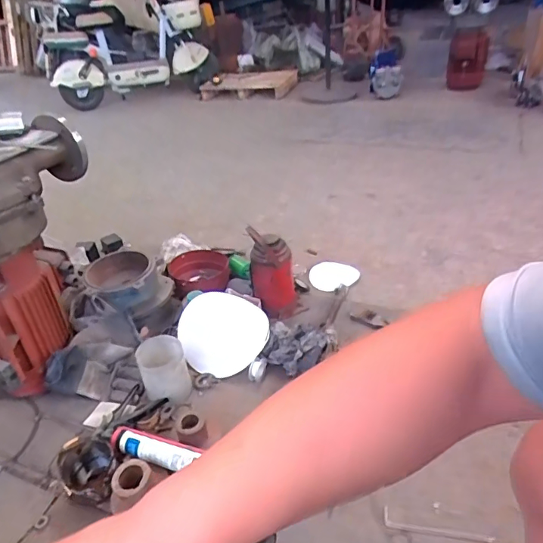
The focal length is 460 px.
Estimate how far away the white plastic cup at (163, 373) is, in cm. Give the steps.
Endpoints: (154, 336), (175, 404)
Actual size ≈ 17.5 cm
Size in the image = √((175 - 154)² + (404 - 336)²) = 71 px
Distance = focal length · actual size / size in the image = 460 · 17.5 / 71 = 113.4 cm
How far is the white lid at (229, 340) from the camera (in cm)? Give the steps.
Endpoints: (177, 335), (269, 335)
Actual size ≈ 26.2 cm
Size in the image = 269 - 177 = 92 px
Distance = focal length · actual size / size in the image = 460 · 26.2 / 92 = 131.0 cm
